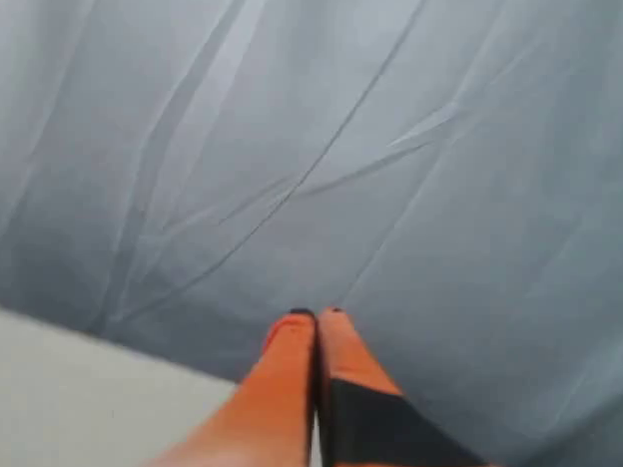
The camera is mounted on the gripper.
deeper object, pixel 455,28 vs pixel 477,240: Pixel 477,240
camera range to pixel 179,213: 0.59 metres
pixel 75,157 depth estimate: 0.54 metres
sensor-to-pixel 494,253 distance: 0.70 metres
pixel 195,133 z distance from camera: 0.55 metres
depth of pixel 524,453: 0.89 metres
